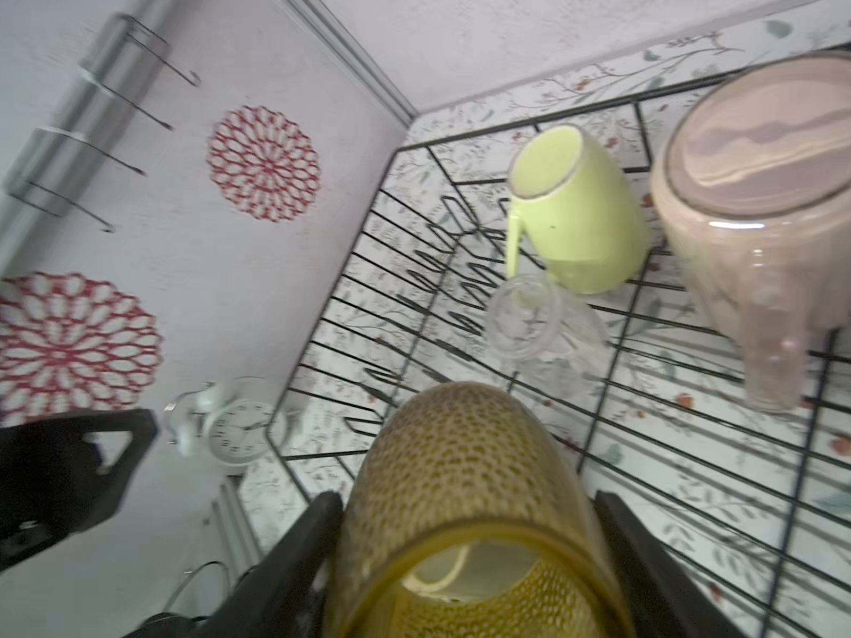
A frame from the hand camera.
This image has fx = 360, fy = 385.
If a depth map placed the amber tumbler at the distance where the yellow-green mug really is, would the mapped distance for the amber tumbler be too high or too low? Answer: too high
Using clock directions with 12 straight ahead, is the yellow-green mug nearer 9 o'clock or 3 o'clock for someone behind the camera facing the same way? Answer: 3 o'clock
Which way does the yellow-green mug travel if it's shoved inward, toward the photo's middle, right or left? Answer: left
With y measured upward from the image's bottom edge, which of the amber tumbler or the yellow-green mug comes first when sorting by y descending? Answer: the yellow-green mug
